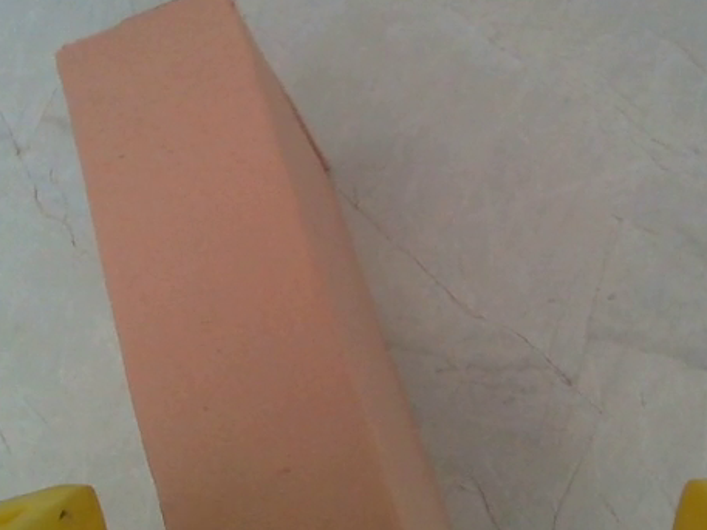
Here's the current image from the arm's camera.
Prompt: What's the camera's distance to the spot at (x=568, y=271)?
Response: 20.3cm

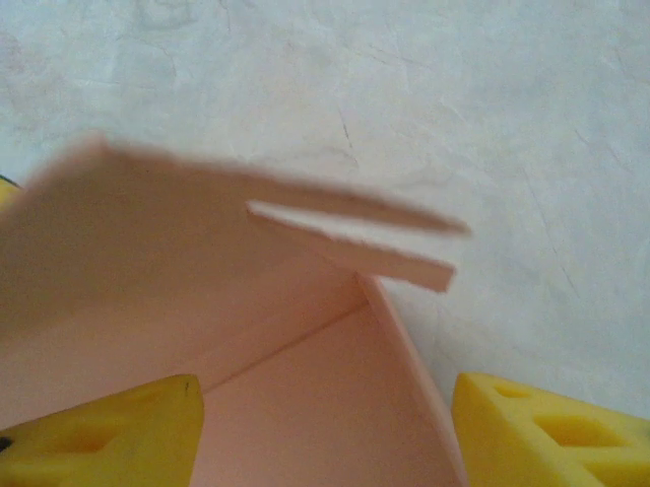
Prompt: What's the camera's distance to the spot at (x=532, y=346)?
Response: 16.9cm

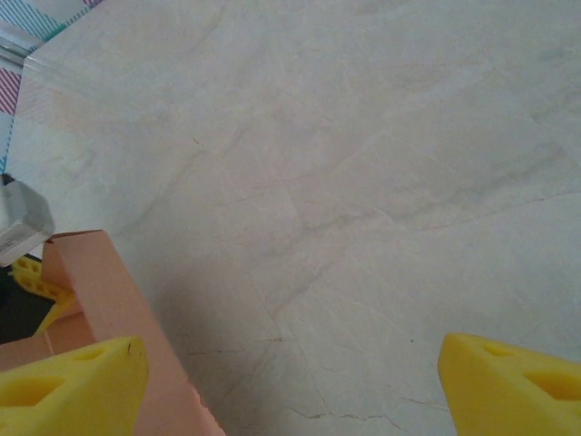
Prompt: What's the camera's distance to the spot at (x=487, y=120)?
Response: 20.0cm

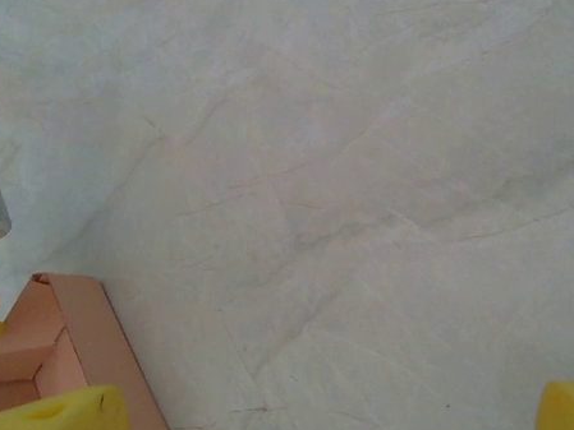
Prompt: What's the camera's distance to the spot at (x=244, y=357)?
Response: 25.6cm

